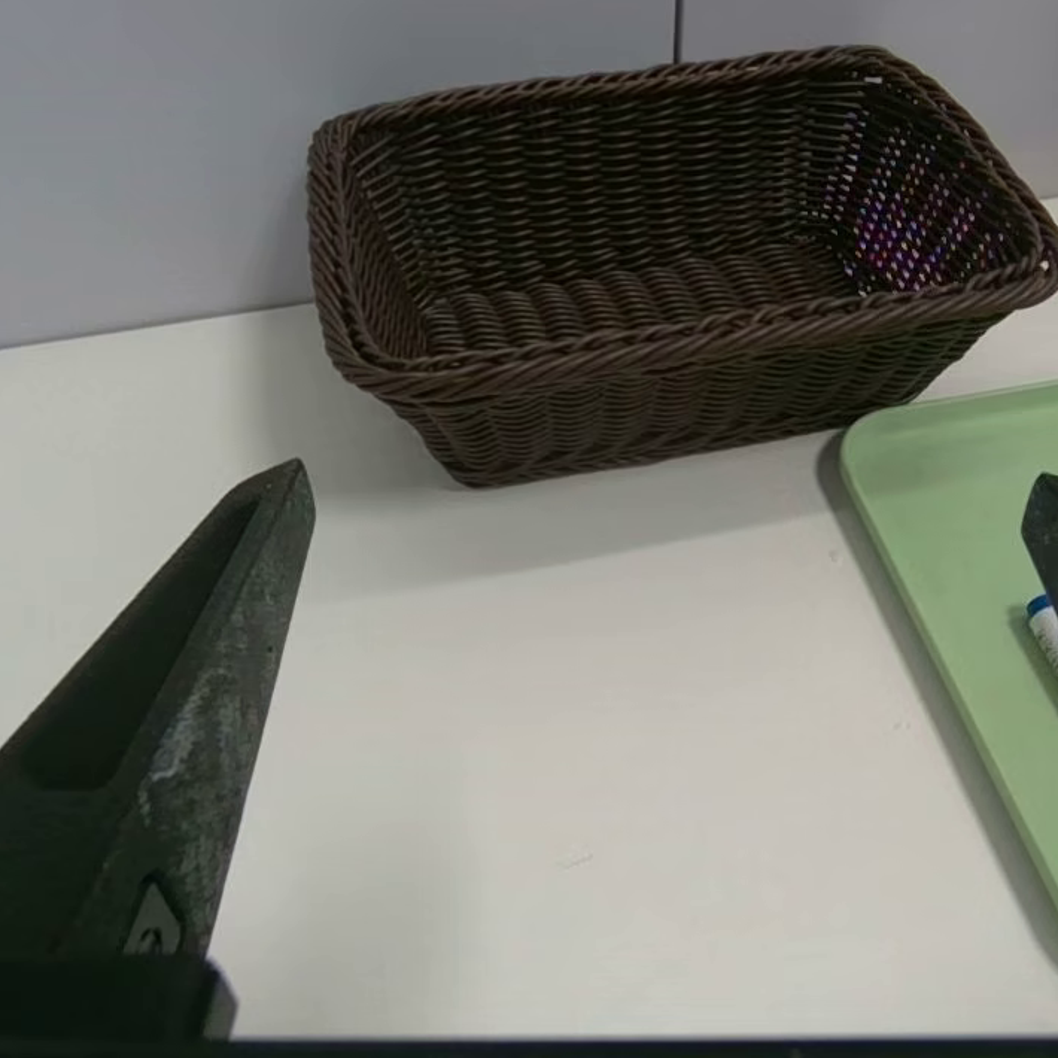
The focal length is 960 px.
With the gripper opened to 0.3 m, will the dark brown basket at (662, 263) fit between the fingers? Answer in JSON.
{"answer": true}
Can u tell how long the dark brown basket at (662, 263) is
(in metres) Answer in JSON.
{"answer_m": 0.299}
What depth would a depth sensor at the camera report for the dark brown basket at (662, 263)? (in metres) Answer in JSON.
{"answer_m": 0.527}
